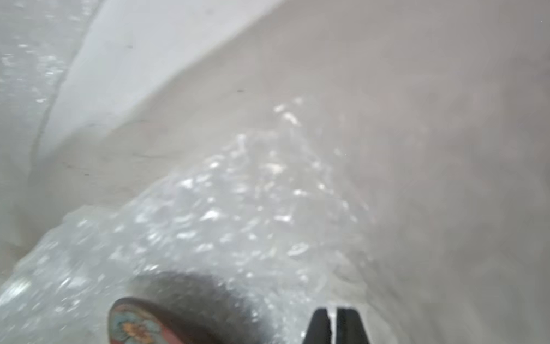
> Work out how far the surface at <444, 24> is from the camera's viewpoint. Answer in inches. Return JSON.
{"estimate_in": 2.9}
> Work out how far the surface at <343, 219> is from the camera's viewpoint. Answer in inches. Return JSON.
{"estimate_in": 4.6}
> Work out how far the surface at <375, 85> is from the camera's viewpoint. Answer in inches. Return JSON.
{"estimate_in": 3.5}
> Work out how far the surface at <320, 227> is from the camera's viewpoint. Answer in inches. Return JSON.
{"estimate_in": 4.9}
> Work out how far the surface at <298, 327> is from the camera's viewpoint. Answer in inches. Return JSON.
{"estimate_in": 5.8}
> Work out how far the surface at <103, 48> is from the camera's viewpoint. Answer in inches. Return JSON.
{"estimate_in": 6.9}
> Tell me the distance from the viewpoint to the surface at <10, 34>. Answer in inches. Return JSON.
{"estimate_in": 10.0}
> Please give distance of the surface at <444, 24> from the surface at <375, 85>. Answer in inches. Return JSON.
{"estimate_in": 0.9}
